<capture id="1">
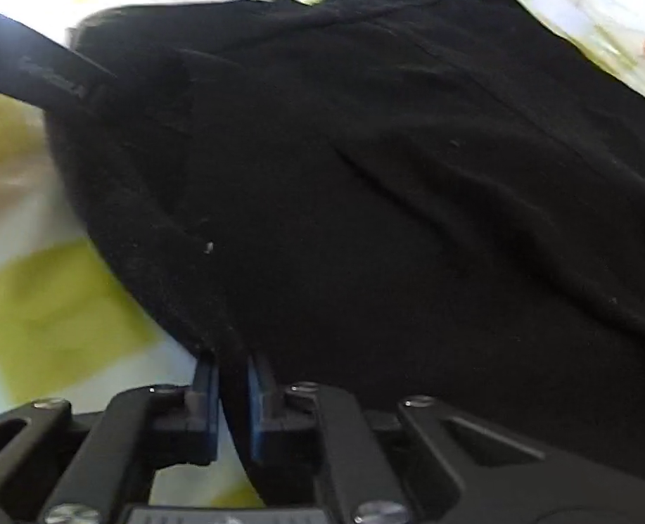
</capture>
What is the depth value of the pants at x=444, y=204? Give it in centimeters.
20.3

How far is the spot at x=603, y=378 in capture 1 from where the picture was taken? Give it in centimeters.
17.9

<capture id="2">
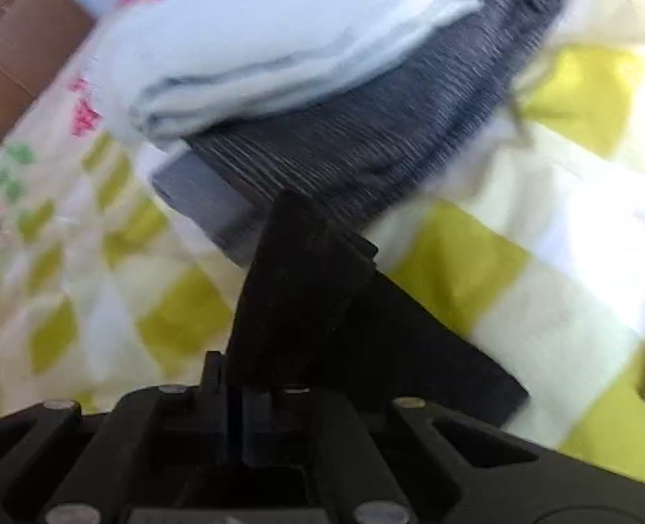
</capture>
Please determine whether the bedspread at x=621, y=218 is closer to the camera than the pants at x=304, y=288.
No

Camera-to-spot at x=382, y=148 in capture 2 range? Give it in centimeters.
22.7

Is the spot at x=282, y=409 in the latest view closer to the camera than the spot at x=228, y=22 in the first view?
Yes

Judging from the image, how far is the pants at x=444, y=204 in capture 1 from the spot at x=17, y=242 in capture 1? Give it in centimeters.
16.2

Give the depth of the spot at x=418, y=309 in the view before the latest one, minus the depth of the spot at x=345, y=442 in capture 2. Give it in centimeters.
10.1

